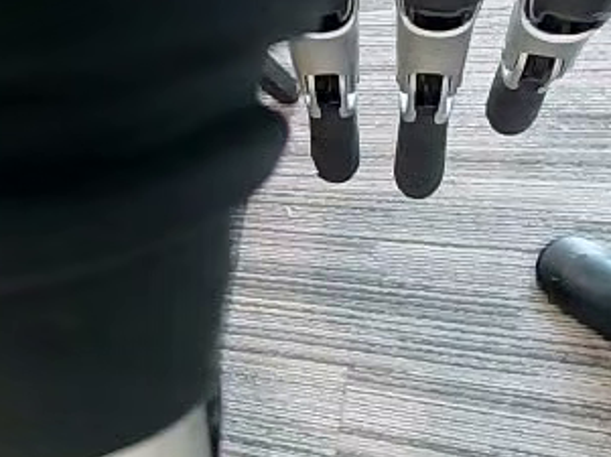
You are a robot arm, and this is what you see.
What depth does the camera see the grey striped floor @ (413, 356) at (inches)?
22.1 in
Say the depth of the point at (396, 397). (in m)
0.563 m
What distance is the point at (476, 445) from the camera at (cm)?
52.9 cm
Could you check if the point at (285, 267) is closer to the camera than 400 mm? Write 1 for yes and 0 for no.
0
